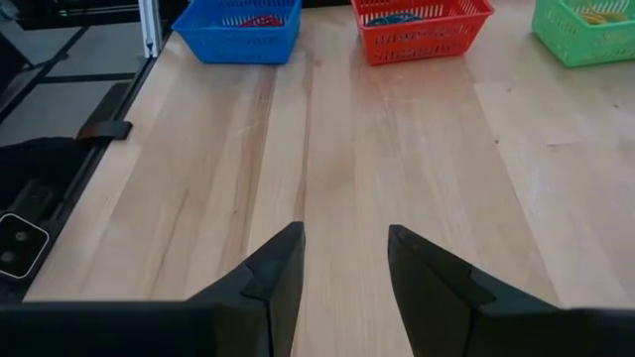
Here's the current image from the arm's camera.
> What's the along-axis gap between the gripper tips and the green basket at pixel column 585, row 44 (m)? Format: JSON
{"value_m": 0.278}
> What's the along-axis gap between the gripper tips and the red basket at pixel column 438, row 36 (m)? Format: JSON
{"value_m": 0.315}
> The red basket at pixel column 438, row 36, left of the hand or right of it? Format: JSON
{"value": "right"}
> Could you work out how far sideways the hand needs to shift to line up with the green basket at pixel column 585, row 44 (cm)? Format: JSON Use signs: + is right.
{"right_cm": 27.7}
